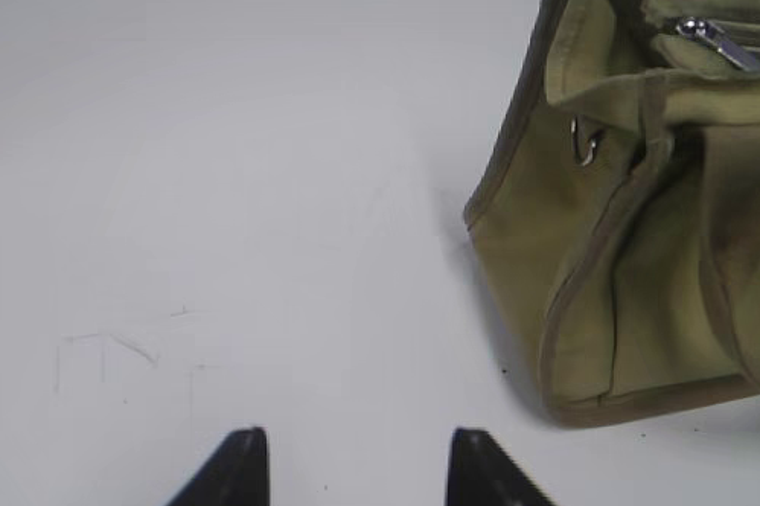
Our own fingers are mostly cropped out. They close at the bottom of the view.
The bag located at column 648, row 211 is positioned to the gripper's right.
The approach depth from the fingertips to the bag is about 0.203 metres.
